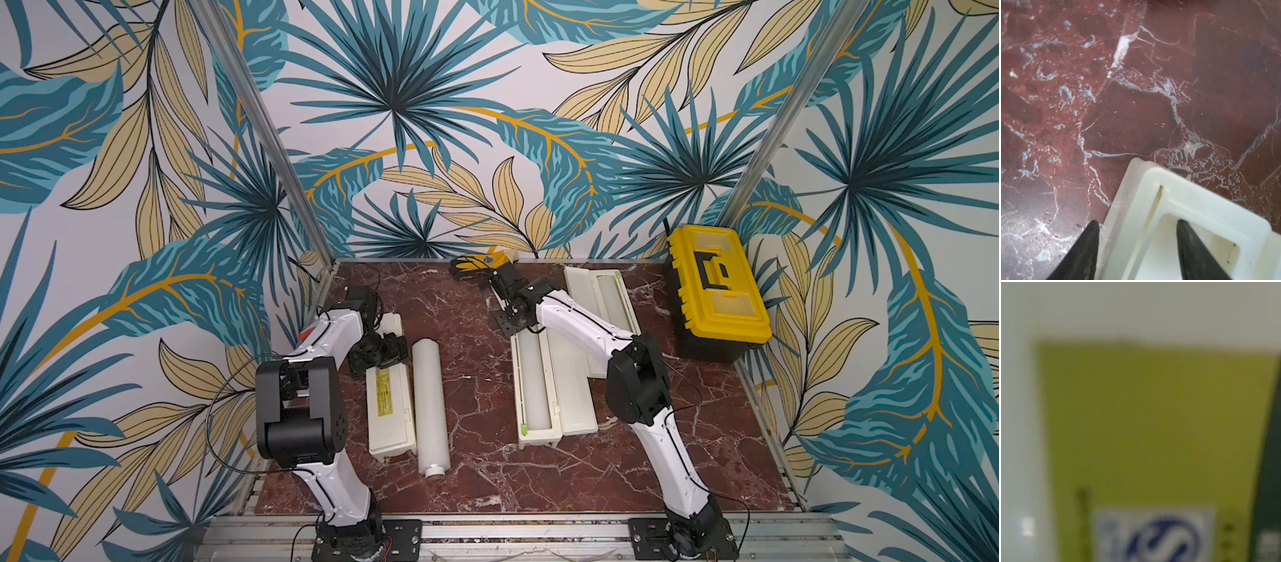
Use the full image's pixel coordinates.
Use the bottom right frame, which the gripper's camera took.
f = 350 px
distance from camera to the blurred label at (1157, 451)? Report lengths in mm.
The camera is 35 mm from the blurred label at (1157, 451).
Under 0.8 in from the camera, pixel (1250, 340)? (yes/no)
No
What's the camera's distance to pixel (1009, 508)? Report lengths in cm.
The camera is 3.8 cm from pixel (1009, 508).
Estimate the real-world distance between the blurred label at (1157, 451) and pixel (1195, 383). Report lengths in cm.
Best guess: 0.7 cm.
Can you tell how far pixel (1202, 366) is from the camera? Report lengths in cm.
Somewhere near 3.2 cm.
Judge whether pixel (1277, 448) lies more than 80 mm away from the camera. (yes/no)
No
